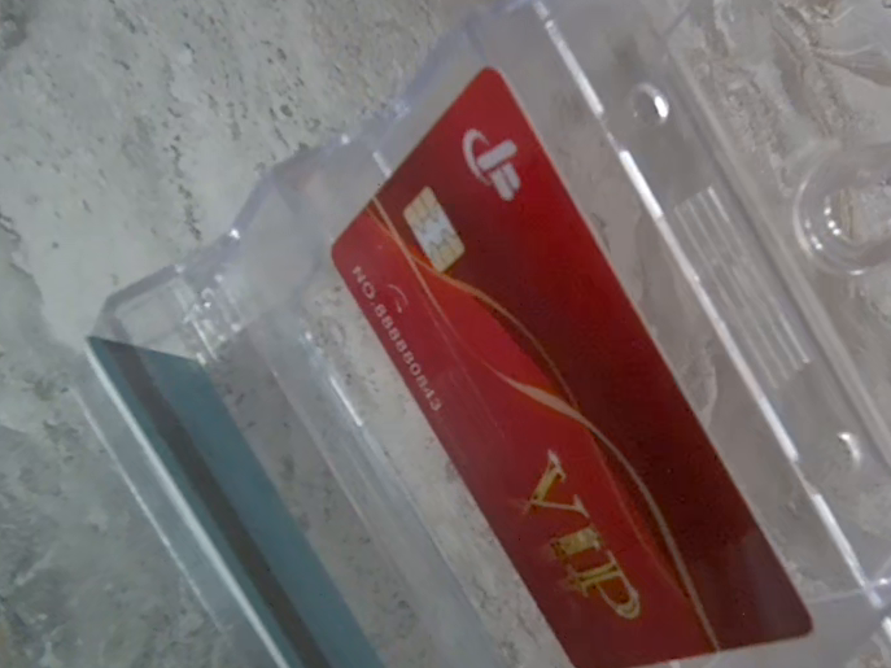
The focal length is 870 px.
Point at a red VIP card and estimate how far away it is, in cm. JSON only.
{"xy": [476, 273], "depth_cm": 13.1}
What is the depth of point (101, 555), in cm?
15.0
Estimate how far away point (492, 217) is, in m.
0.125
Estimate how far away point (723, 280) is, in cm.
23.2
